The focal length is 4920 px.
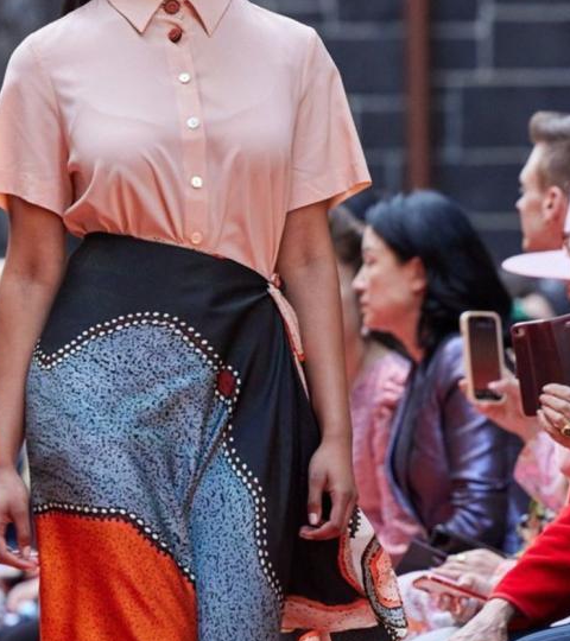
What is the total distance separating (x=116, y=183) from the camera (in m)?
8.24

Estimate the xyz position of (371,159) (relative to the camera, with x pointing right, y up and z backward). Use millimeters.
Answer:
(370, 692, -21152)

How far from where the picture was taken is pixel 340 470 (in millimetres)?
8319

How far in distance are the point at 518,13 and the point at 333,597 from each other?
12997mm

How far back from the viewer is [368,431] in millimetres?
12698

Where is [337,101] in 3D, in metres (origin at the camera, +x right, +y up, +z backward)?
(0.09, 0.39, -8.72)

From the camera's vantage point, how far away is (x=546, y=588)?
9.99 metres

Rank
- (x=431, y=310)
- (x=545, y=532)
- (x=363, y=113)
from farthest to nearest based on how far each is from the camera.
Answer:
(x=363, y=113), (x=431, y=310), (x=545, y=532)

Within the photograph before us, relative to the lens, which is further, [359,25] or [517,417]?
[359,25]

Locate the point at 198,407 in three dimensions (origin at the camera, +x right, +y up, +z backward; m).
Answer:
(-0.14, -0.15, -8.27)

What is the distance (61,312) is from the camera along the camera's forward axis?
27.3ft

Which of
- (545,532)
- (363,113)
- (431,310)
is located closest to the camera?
(545,532)

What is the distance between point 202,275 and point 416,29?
513 inches

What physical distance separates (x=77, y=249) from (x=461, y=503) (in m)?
3.58

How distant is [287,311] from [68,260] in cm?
39

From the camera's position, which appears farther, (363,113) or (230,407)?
(363,113)

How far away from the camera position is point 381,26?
21.3 metres

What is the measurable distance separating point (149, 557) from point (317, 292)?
2.28 ft

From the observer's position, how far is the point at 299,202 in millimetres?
8577

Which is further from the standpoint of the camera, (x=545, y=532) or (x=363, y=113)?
(x=363, y=113)

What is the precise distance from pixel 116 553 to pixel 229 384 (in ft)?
1.27

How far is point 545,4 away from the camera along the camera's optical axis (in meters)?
21.4

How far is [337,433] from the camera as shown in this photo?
837 centimetres
